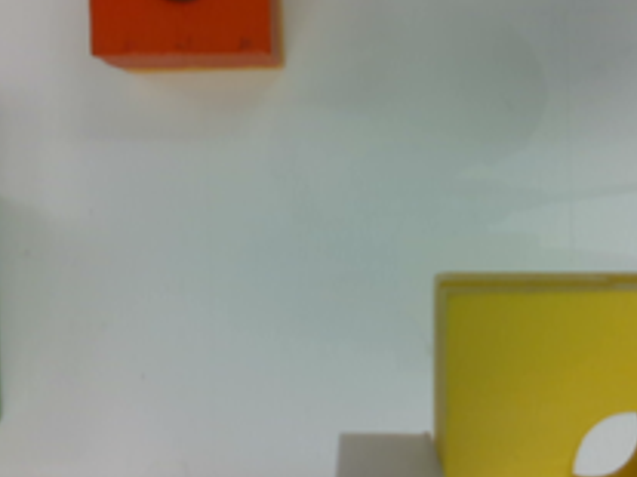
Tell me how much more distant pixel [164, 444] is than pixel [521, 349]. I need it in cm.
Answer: About 13.4 centimeters.
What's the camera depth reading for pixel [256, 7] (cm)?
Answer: Depth: 21.2 centimeters.
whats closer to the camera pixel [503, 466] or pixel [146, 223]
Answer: Pixel [503, 466] is closer.
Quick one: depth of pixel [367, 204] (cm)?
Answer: That's 24.3 centimeters.
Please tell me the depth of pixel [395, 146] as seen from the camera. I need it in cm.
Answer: Looks like 24.2 centimeters.
